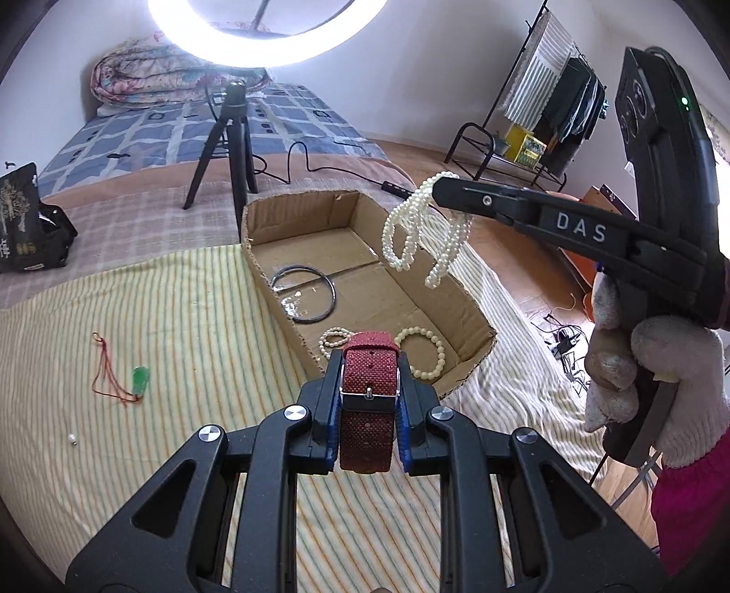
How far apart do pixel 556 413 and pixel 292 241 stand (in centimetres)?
42.3

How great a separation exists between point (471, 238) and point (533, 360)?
0.962m

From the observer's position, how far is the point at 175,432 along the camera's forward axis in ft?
0.546

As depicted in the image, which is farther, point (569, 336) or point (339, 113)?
point (339, 113)

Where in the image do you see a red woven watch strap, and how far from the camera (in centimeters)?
(367,438), 9.0 centimeters

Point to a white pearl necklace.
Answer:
(408, 237)

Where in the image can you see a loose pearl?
(72, 439)

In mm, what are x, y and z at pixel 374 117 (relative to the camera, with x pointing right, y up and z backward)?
(56, 1129, -1623)

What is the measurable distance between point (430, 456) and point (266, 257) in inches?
11.45

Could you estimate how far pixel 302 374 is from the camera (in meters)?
0.240

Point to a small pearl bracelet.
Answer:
(334, 340)

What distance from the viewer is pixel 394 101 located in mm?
1561

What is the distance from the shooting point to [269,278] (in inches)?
11.54

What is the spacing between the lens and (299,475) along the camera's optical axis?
7.20 inches

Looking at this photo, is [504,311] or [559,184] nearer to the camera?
[504,311]

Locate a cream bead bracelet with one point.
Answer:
(428,353)

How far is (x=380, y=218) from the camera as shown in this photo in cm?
35.1

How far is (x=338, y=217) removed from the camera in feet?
1.234

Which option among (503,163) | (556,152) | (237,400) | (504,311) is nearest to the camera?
(237,400)

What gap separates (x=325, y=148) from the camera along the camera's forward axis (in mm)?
626

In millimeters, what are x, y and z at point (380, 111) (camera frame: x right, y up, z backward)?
(92, 1166, -1595)

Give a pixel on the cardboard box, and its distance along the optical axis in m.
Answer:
(269, 292), 0.223 m

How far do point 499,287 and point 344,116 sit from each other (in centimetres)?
159.4
